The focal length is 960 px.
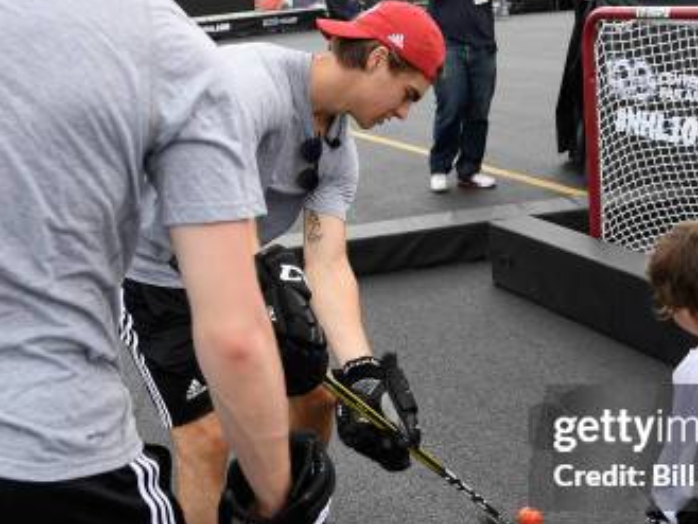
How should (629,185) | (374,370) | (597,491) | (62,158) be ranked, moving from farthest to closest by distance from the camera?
(629,185) → (597,491) → (374,370) → (62,158)

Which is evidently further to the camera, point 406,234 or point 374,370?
point 406,234

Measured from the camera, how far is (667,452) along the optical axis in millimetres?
2023

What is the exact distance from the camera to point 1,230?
117 centimetres

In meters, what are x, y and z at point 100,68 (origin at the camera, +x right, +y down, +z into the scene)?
(-0.29, -0.22, 1.15)

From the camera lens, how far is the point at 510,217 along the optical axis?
537cm

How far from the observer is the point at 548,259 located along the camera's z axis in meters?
4.79

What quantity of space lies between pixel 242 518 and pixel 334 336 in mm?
1254

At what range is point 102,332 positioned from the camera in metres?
1.30

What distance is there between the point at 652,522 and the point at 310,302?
39.6 inches

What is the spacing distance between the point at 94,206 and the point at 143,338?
1.32 m

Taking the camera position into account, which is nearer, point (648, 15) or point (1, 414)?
point (1, 414)

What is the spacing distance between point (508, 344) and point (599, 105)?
51.6 inches

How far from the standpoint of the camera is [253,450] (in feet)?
4.44

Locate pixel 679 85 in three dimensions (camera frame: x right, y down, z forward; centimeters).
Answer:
(167, -89, 478)

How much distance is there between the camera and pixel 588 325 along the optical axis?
4583 mm

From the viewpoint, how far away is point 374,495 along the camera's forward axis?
3354mm

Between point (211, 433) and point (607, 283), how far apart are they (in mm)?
2459

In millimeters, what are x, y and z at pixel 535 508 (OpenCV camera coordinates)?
(623, 821, 3152)

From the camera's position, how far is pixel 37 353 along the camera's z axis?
1.22m

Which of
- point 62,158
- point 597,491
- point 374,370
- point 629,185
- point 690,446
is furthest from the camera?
point 629,185

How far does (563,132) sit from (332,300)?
508 centimetres
